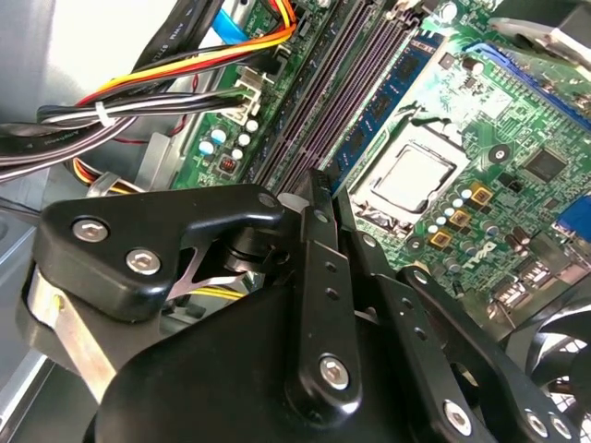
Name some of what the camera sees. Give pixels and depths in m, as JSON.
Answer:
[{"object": "CPU socket", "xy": [410, 179], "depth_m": 0.210}]

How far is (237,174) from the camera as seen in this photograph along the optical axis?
0.690ft

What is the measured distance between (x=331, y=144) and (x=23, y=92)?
17.4 centimetres

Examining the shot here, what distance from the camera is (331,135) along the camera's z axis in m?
0.195

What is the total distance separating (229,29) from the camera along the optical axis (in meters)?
0.136

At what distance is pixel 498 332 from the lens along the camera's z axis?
258mm

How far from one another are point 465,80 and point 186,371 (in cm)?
18.8

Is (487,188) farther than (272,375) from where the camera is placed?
Yes

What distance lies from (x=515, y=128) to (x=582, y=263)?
0.294 ft

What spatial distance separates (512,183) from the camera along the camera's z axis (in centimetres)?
21.1

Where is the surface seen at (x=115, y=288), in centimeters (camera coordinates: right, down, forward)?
(-3.3, 1.3, 6.8)

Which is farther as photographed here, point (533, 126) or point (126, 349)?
point (533, 126)

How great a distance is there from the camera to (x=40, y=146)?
135 millimetres

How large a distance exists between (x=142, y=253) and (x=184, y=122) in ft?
0.463

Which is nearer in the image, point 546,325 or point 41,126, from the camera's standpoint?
point 41,126

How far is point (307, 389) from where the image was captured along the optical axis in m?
0.062

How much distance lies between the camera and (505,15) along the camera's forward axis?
0.457 ft

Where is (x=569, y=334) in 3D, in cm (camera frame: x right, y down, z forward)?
(15.0, 6.4, 19.8)
